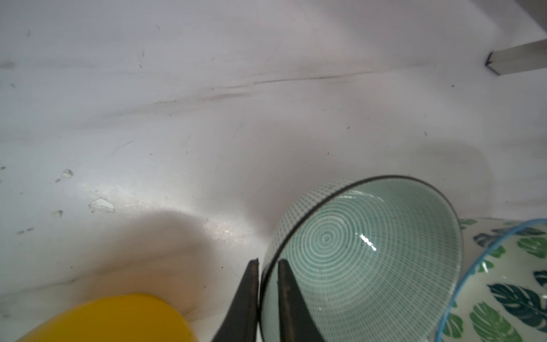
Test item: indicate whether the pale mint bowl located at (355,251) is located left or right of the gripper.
In this image, the pale mint bowl located at (355,251) sits on the gripper's right.
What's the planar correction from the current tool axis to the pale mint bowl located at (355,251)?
Aligning the claw with the pale mint bowl located at (355,251) in the gripper's frame takes 63 millimeters to the right and 25 millimeters down.
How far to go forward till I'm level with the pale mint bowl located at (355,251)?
In the pointing direction, the distance still to close between the jaws and the pale mint bowl located at (355,251) is 30 millimeters.
